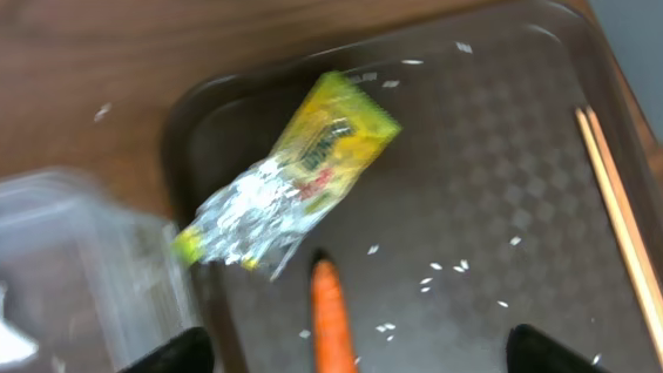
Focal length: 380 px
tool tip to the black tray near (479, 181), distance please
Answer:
18.7 centimeters
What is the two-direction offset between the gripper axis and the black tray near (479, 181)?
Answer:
right by 8.0 centimeters, then down by 2.2 centimeters
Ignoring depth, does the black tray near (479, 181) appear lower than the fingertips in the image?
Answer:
no
